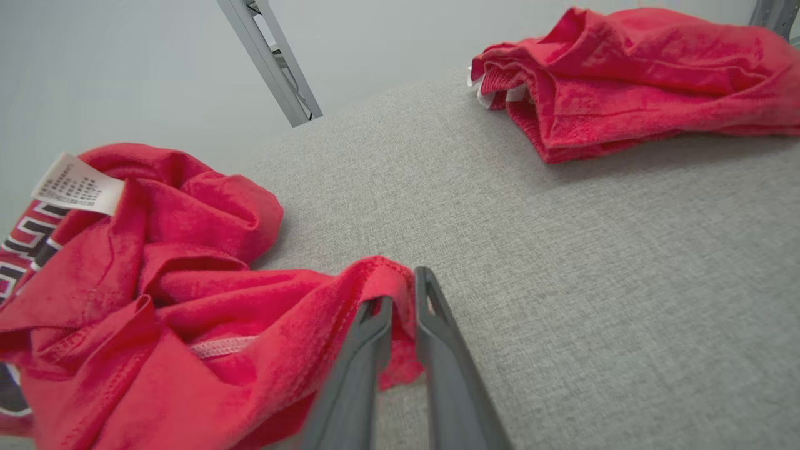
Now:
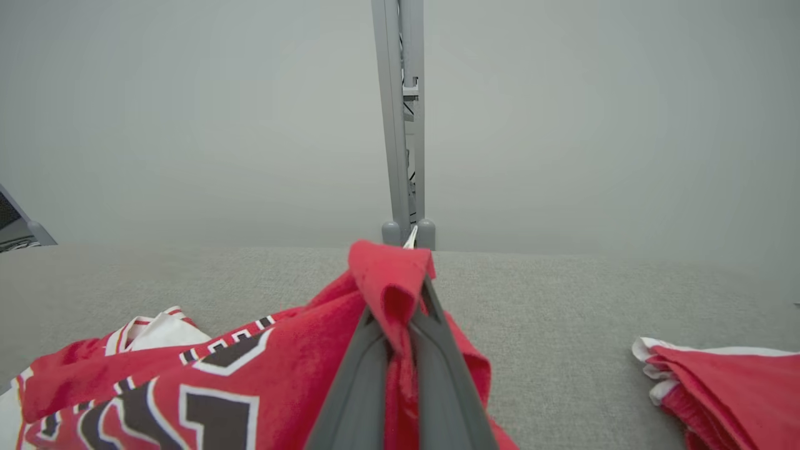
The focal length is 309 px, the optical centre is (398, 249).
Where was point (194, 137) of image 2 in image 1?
[71, 129]
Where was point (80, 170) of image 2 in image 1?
out of view
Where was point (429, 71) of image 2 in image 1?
out of view
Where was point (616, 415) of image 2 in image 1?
[456, 127]
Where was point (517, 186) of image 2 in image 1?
[396, 53]
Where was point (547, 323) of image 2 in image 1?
[404, 105]
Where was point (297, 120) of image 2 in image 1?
[157, 67]
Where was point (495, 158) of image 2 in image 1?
[362, 31]
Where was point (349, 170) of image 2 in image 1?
[233, 101]
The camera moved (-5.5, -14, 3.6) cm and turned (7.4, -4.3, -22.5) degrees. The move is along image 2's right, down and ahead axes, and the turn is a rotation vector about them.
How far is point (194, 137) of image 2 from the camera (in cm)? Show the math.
Match in image 1: (71, 129)
Lens distortion: too large to triangulate
Estimated depth ≈ 58.5 cm
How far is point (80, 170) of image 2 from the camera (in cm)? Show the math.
Match in image 1: out of view, so can't triangulate
Estimated depth ≈ 66.4 cm
